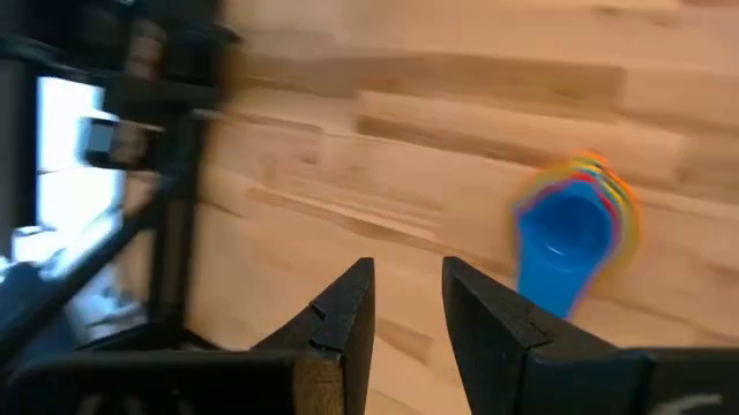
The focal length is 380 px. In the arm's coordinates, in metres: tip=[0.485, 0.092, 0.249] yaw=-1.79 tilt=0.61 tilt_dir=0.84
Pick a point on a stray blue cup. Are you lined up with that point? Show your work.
Stray blue cup: at (566, 224)
Where the gripper would land if it went straight down: (524, 219)
Error right in the image ≈ 0.026 m
Error up in the image ≈ -0.002 m
Image right, in the arm's axes = (cos(yaw), sin(yaw)) = (cos(-1.79), sin(-1.79)) = (-0.217, -0.976)
Image up, in the arm's axes = (-sin(yaw), cos(yaw)) = (0.976, -0.217)
Move = error right × image right + error up × image up = 0.026 × (-0.217, -0.976) + (-0.002) × (0.976, -0.217) = (-0.008, -0.025) m
Goal = tip + move = (0.485, 0.092) + (-0.008, -0.025) = (0.477, 0.067) m
Length of the move = √((-0.008)² + (-0.025)²) = 0.026 m
Lined up (within 0.02 m)? 0.026 ≥ 0.02, so no
